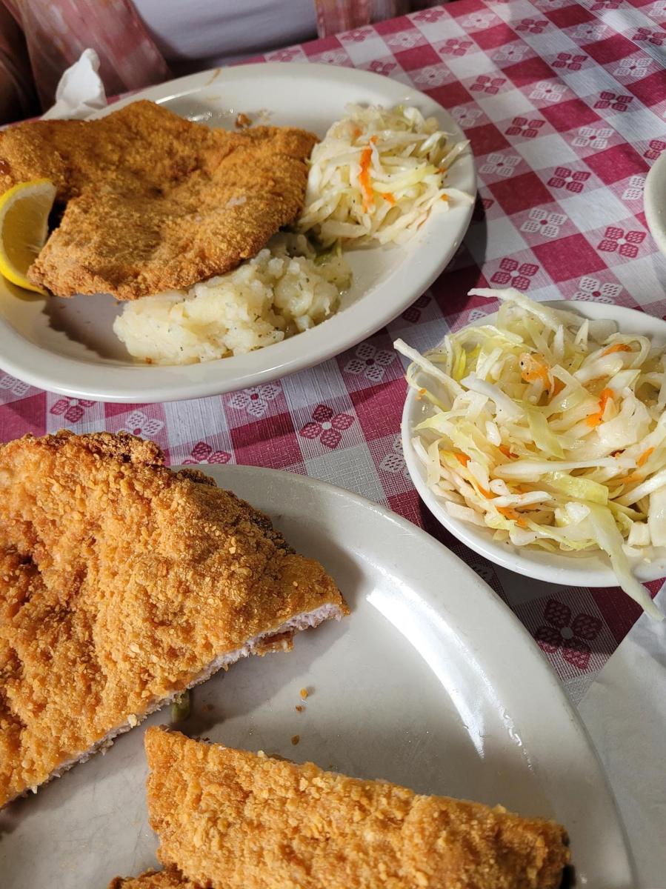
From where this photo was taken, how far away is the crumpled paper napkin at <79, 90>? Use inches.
26.1
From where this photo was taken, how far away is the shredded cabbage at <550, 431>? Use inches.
15.7
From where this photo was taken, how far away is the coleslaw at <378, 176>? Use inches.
20.4
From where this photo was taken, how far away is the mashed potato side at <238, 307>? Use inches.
18.8
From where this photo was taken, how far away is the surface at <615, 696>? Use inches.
14.7
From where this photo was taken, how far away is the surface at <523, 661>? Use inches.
14.3
